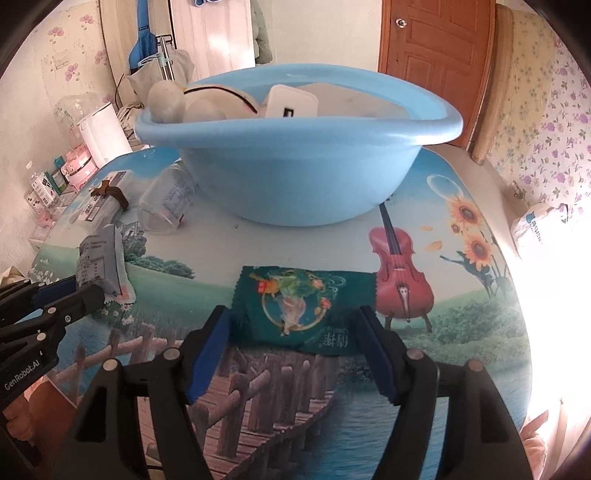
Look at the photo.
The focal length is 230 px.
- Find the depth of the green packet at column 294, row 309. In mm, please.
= 129
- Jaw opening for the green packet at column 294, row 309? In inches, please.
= 2.7
